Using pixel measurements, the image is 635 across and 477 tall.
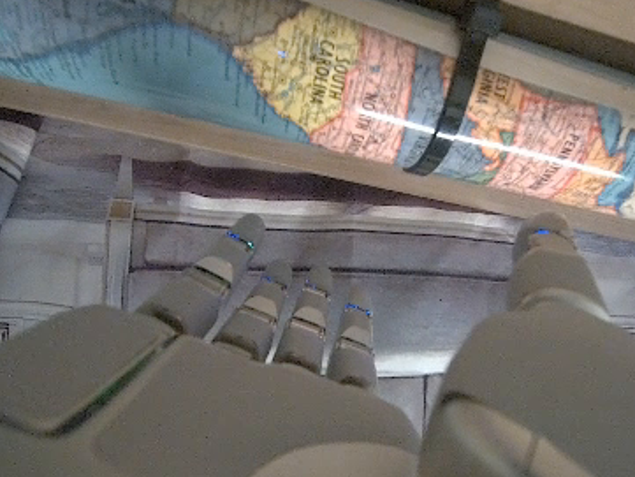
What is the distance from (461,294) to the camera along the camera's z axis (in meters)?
0.52

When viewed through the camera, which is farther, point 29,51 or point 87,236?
point 87,236

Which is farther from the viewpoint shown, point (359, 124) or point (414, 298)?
point (414, 298)

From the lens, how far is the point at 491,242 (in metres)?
0.54

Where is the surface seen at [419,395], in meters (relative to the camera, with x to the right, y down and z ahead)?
(0.138, 0.195, 0.497)

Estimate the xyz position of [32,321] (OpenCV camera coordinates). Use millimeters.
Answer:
(-314, 88, 473)

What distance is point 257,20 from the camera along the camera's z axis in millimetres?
140

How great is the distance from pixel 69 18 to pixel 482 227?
51.3 centimetres

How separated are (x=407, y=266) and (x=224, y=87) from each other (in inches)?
16.01

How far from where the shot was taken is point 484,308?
531 millimetres

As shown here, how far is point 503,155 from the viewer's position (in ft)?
0.54

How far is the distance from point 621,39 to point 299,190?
1.323ft

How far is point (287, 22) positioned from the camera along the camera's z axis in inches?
5.53

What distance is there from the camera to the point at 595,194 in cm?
17.7

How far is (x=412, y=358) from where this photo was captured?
1.633 feet

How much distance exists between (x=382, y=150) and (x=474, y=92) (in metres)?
0.04

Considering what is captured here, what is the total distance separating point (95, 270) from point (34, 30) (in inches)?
15.18

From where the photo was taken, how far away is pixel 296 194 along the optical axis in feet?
1.76

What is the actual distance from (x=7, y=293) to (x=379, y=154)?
487 millimetres

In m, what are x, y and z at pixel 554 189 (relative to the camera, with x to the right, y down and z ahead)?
(0.114, -0.022, 0.178)

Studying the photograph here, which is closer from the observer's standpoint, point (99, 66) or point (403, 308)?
point (99, 66)
